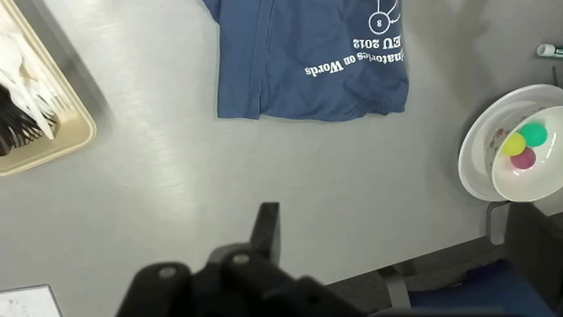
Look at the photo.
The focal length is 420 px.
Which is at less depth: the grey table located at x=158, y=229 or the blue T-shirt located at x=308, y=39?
the blue T-shirt
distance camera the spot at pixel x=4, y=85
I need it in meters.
0.536 meters
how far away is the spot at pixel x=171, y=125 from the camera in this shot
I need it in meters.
0.608 meters
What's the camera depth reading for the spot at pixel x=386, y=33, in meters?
0.543 meters
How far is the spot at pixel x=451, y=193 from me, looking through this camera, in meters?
0.748 meters
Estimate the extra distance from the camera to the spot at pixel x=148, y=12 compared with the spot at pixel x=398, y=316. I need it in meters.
0.442 meters
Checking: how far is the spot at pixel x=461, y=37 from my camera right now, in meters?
0.606 meters
